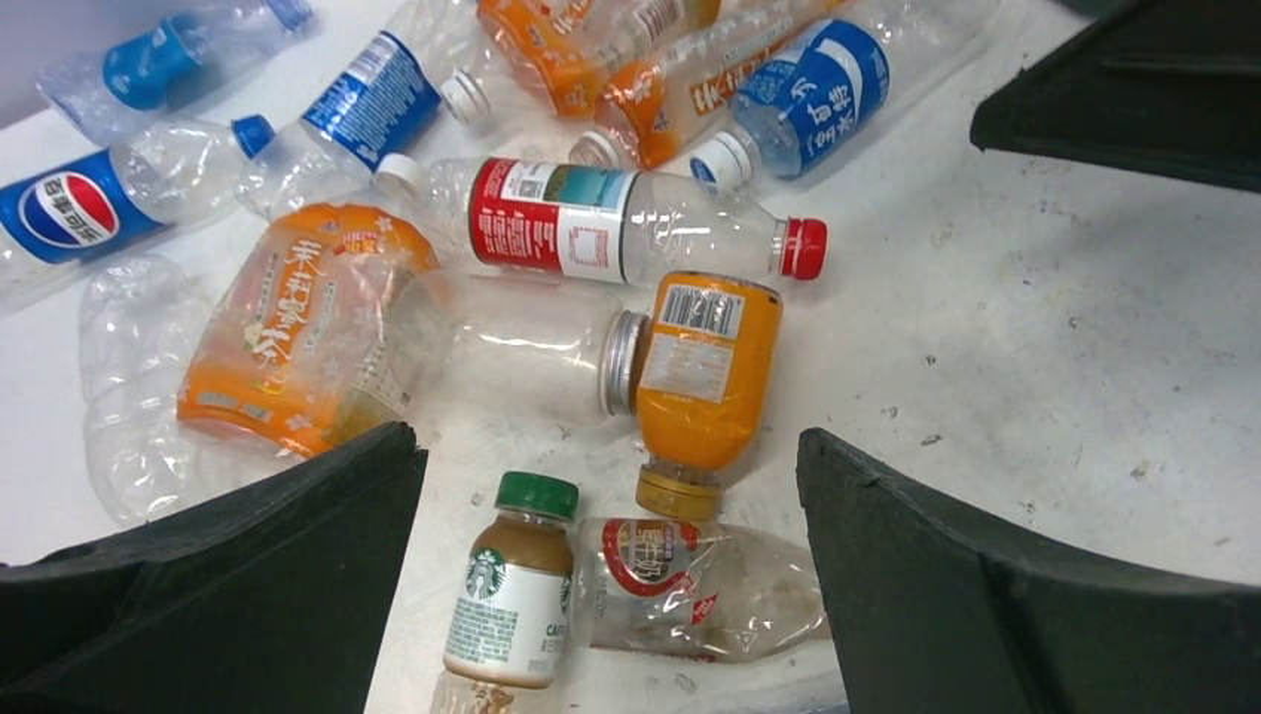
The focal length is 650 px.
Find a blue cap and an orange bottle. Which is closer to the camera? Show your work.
Blue cap: pixel (252, 127), depth ≈ 43.3 cm
Orange bottle: pixel (720, 313), depth ≈ 29.3 cm
Compare the depths: 29.3 < 43.3
Closer: orange bottle
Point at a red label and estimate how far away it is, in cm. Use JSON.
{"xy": [510, 223], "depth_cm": 35.1}
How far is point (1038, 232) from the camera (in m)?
0.361
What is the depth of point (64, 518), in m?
0.389
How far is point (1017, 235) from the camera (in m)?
0.363
